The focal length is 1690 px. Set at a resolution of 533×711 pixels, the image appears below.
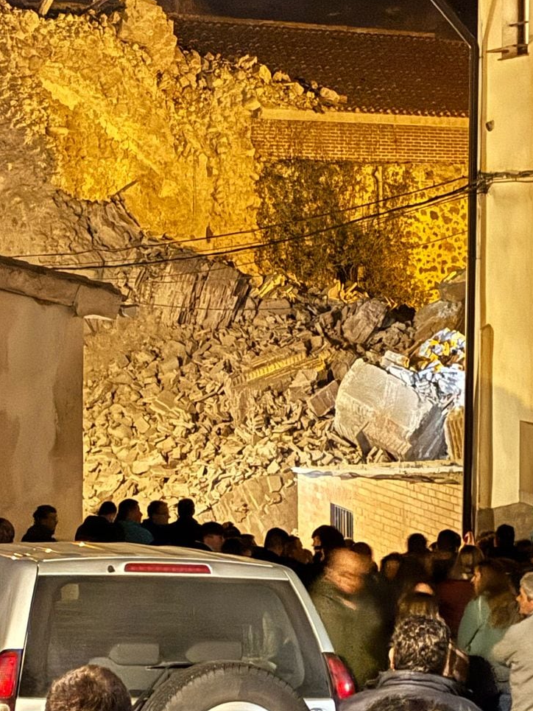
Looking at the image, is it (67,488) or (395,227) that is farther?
(395,227)

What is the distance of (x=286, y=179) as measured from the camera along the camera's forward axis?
49.6 m

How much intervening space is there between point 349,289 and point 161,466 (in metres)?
14.6

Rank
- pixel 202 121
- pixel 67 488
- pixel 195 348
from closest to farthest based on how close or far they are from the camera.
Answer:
pixel 67 488, pixel 195 348, pixel 202 121

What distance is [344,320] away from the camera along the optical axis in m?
43.0

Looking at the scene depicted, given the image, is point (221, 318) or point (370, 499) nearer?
point (370, 499)

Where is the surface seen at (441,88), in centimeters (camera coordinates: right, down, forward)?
(526, -803, 5070)

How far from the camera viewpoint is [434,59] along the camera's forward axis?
51749 millimetres

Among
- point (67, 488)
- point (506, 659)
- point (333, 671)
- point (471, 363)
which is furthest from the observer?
point (471, 363)

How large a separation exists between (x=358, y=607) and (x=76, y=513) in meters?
8.77

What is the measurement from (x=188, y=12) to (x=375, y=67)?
6.65 meters

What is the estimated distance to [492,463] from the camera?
2412 cm

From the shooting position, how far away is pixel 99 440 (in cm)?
3748

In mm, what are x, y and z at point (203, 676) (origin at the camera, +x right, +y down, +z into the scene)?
(-211, 1076, 5713)

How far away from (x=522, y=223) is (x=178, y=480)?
1496 cm

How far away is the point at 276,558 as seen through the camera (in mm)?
11980

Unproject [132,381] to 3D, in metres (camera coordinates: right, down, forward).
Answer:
(-3.16, 0.61, 40.16)

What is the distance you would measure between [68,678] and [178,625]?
122 inches

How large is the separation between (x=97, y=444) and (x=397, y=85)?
60.4 ft

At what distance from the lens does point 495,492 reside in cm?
2414

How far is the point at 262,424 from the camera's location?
126 ft

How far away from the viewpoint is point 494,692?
9.40m

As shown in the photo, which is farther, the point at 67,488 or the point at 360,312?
the point at 360,312
